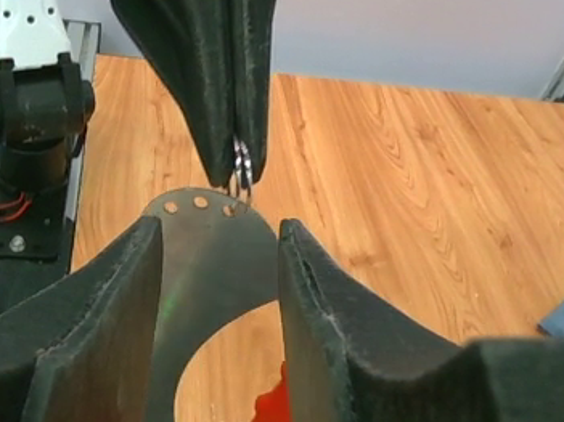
* **sensor-to-point at (84, 55) distance (m):** 0.777
* **sensor-to-point at (8, 47) distance (m):** 0.471
* **sensor-to-point at (563, 32) distance (m):** 0.949
